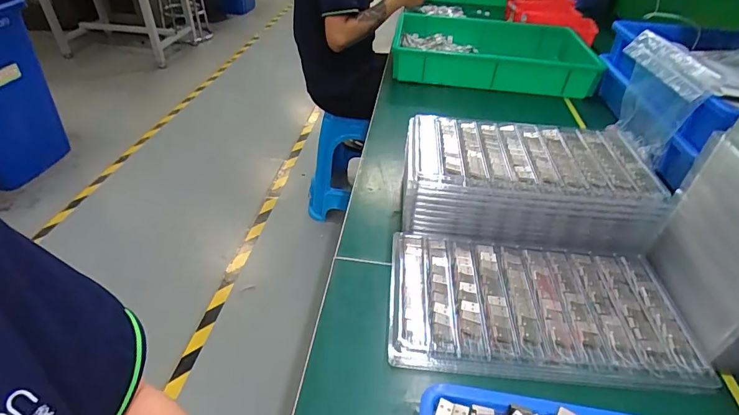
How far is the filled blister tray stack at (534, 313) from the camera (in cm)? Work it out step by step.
Opposite edges: (388, 345), (719, 379)
True size ≈ 34.3 cm
Size in pixels = √((719 − 388)² + (379 − 345)²) = 333 px
Focal length ≈ 420 px
Distance = focal length × true size / size in pixels = 420 × 34.3 / 333 = 43.3 cm
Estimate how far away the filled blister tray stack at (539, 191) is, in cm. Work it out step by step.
Opposite edges: (405, 183), (675, 205)
True size ≈ 34.8 cm
Size in pixels = √((675 − 405)² + (205 − 183)²) = 271 px
Distance = focal length × true size / size in pixels = 420 × 34.8 / 271 = 53.9 cm
